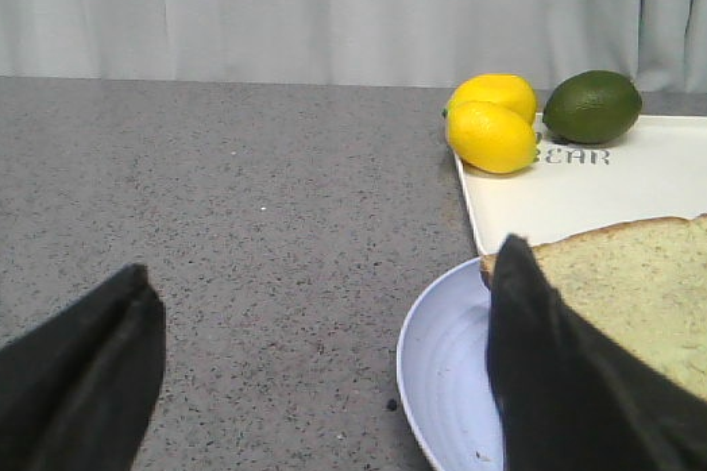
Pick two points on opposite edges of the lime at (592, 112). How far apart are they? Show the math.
Physical size ≈ 6.8 cm
Edges: (592, 70), (592, 145)
Size in the image = 145 - 70 = 75 px
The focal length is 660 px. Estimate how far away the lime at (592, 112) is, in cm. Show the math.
Depth = focal length · physical size / size in the image = 660 · 6.8 / 75 = 59.8 cm
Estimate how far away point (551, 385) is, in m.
0.09
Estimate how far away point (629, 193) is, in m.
0.55
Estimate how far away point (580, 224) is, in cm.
50.8
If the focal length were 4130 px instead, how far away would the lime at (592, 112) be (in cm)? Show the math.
Depth = focal length · physical size / size in the image = 4130 · 6.8 / 75 = 374.5 cm
